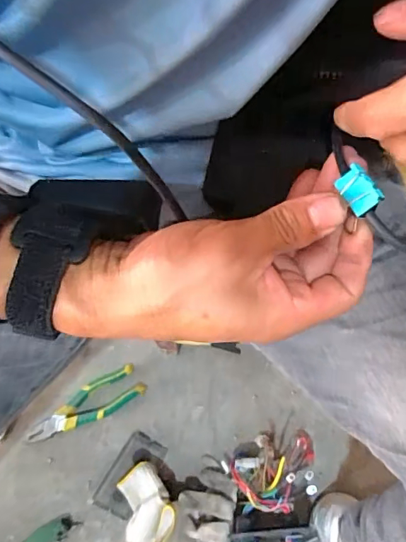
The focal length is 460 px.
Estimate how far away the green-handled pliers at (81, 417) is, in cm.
77.3
